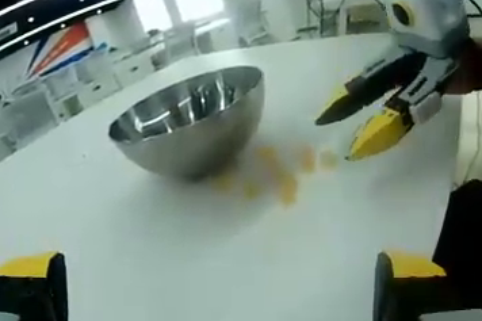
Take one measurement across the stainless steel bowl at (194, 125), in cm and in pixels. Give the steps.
True size ≈ 14.9 cm
Edge pixels: (130, 159), (263, 92)
Size in pixels = √((263 - 130)² + (159 - 92)²) = 149 px
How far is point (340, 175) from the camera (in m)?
0.25
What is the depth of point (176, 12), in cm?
521.0
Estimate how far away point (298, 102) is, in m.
0.44
